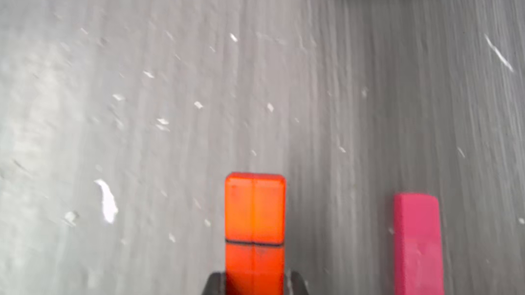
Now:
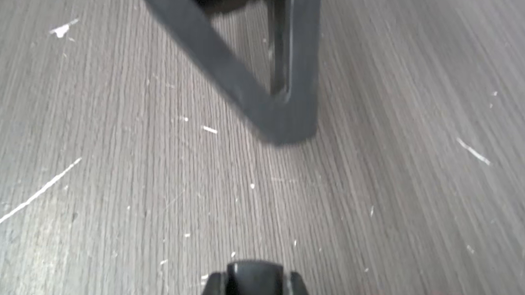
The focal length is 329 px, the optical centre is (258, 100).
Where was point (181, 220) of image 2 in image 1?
[144, 57]
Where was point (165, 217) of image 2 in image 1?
[126, 50]
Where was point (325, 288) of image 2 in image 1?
[293, 159]
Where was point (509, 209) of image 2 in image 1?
[517, 122]
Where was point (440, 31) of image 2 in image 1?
out of view
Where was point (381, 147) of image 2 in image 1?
[393, 26]
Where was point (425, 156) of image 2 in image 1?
[441, 47]
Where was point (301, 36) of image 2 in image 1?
moved
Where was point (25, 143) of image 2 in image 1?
out of view
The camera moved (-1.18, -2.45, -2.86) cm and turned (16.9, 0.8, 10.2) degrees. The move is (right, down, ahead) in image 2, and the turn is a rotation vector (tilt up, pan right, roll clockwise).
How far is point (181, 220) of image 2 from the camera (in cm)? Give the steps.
Match in image 1: (144, 57)
Lens distortion: small, but non-square pixels can throw off triangulation
Estimated depth ≈ 17.8 cm
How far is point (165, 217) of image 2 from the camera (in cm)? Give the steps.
Match in image 1: (126, 50)
Lens distortion: small, but non-square pixels can throw off triangulation
Estimated depth ≈ 17.8 cm
